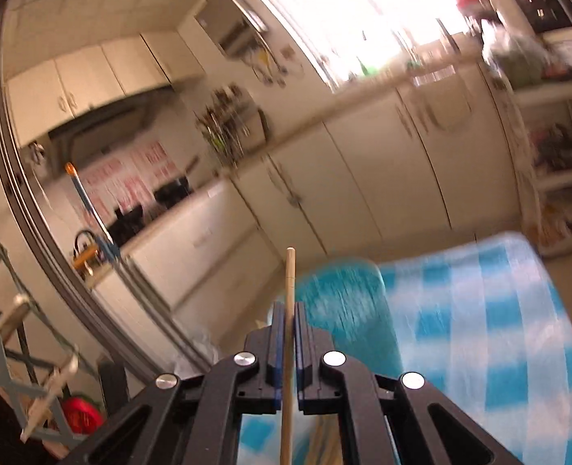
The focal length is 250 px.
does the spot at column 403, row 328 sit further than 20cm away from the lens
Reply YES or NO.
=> YES
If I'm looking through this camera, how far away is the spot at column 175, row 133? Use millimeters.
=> roughly 1877mm
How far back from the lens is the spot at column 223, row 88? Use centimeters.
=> roughly 164.7cm
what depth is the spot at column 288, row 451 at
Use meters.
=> roughly 0.080m
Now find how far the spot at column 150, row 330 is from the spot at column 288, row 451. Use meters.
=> roughly 1.197m
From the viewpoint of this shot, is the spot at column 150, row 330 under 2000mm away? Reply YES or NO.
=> YES
